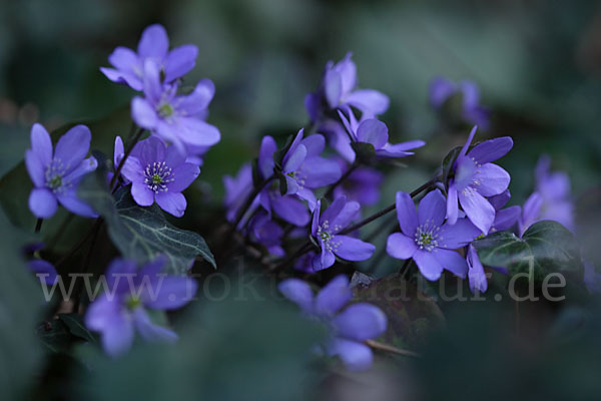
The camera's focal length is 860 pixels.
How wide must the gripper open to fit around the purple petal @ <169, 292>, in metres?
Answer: ~0.009 m
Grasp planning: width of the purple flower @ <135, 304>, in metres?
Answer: ~0.025 m
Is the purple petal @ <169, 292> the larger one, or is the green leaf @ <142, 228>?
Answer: The green leaf
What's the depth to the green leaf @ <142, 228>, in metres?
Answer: ~0.259 m
